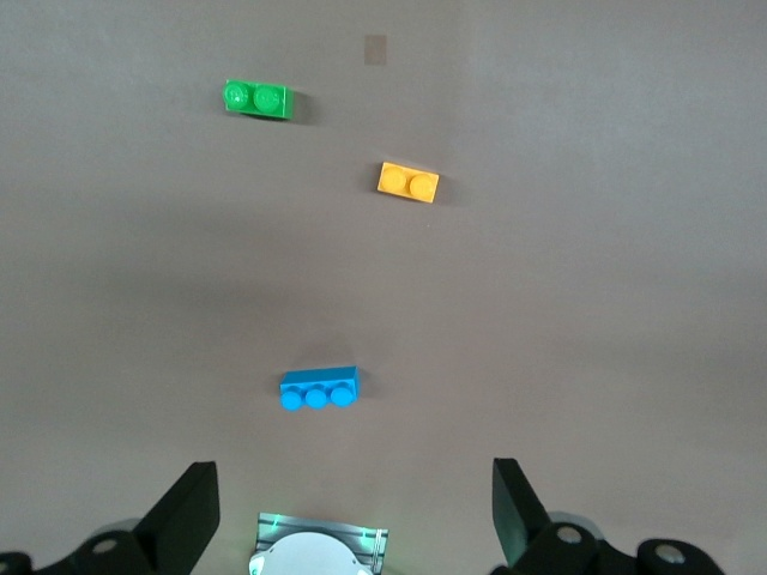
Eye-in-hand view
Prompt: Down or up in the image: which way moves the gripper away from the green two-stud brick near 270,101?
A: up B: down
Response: B

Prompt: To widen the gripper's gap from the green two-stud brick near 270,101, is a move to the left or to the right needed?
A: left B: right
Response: B

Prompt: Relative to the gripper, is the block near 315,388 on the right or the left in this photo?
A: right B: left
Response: B

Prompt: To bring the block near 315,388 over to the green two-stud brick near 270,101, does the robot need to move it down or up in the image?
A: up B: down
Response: A

